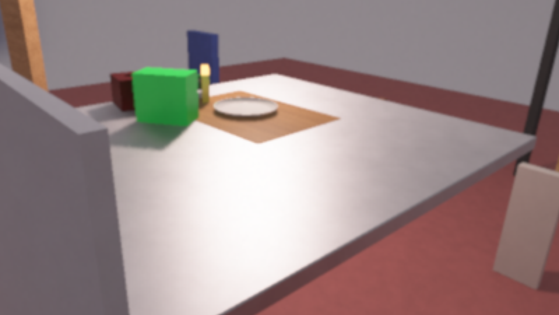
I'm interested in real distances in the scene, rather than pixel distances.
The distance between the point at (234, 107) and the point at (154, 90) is 23.2 cm.
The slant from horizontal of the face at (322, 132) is 0°.
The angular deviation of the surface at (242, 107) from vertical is 88°.
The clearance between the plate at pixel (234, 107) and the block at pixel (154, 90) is 4.8 cm.
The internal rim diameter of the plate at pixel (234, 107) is 15.8 cm.
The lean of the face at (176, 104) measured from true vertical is 0°.
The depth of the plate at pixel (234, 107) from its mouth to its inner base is 1.0 cm.
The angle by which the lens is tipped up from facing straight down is 68°.
